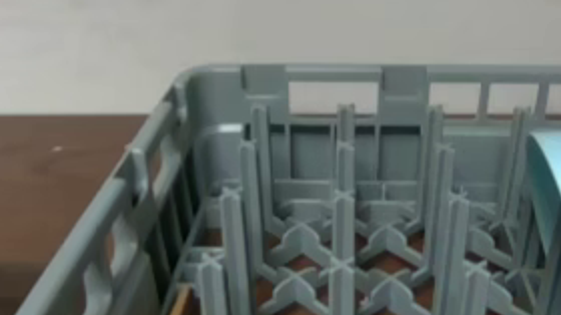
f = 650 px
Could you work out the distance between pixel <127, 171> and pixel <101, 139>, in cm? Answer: 27.5 centimetres.
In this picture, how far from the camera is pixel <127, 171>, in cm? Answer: 32.3 centimetres.
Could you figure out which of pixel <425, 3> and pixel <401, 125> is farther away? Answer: Pixel <425, 3>.
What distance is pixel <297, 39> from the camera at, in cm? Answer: 58.9 centimetres.
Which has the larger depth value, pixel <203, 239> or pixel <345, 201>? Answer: Pixel <203, 239>.
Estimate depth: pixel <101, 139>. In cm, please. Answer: 58.4 centimetres.
